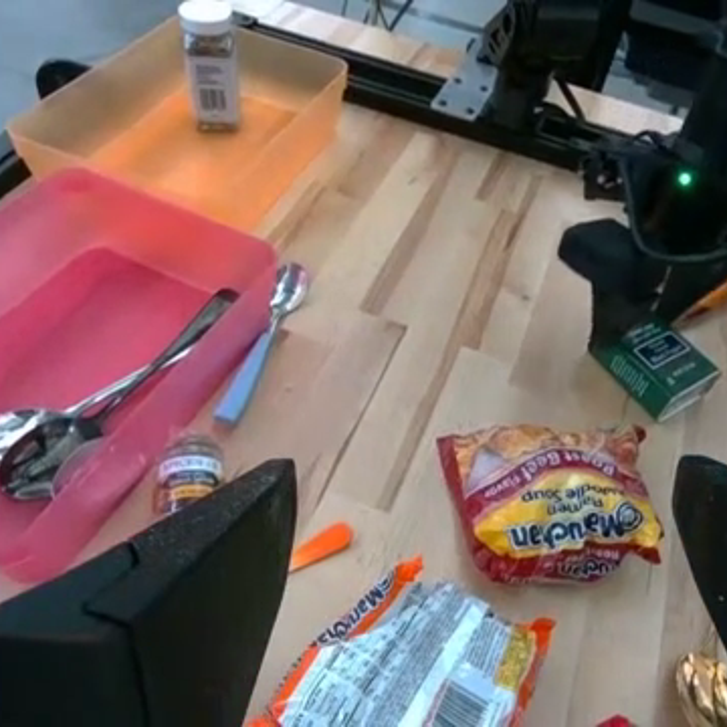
> Measure the width of the orange-and-red ramen packet at pixel [546, 483] from the image. In centimetres, please. Round it.
About 11 centimetres
> Depth check: which is nearer the camera, the orange-and-red ramen packet at pixel [546, 483] or the green box?
The orange-and-red ramen packet
> Tell me the distance from the viewpoint to the small jar at pixel [204, 63]. In centimetres, please. Round it.
About 59 centimetres
> The green box at pixel [661, 370] from the small jar at pixel [204, 63], distance (centimetres)? Round it.
About 48 centimetres
